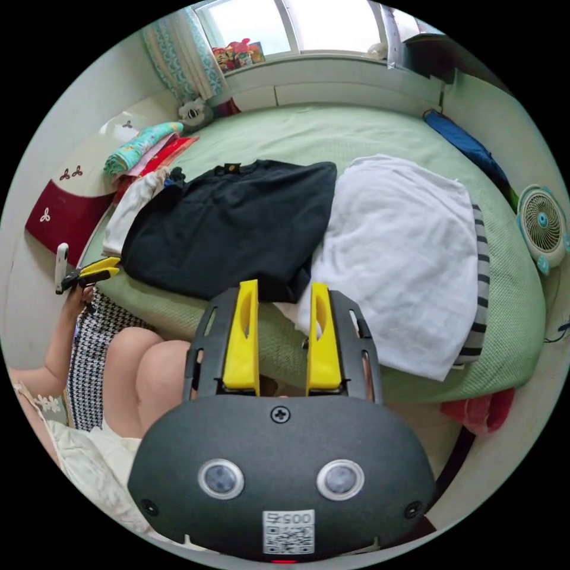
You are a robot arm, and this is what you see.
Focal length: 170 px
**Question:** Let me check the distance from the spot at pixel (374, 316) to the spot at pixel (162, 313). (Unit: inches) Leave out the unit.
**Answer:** 15.7

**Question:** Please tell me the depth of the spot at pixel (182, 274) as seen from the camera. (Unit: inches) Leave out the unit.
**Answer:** 12.2

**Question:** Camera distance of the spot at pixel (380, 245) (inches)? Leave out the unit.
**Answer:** 7.2

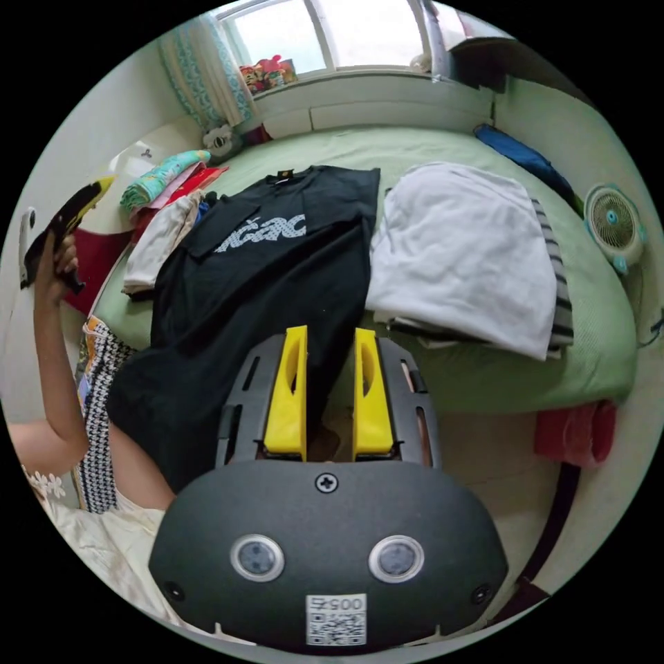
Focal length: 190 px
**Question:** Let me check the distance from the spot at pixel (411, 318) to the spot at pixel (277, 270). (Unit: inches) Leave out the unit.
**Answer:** 9.2

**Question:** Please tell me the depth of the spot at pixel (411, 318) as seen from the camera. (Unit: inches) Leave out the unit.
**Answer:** 7.4

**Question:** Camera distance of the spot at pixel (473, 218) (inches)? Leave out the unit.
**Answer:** 7.3

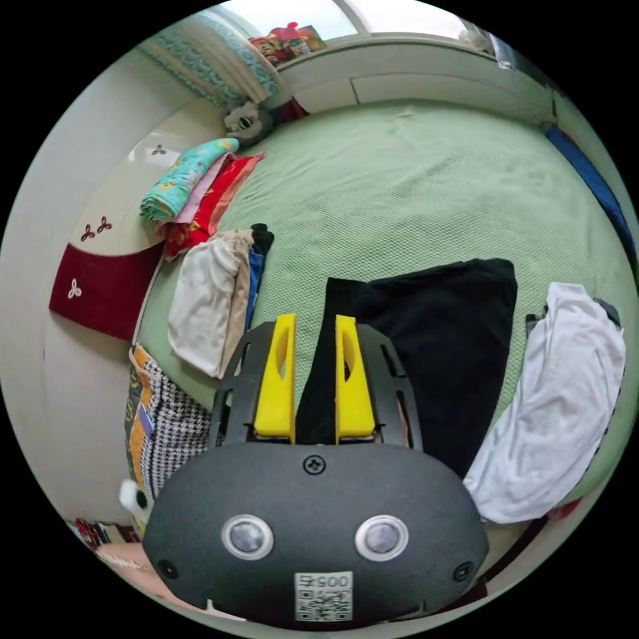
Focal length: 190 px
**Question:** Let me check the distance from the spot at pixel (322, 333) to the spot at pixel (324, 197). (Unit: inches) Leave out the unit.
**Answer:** 14.7

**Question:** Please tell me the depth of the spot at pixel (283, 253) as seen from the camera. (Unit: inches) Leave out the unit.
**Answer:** 16.9

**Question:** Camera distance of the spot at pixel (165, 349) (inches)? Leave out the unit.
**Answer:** 22.2

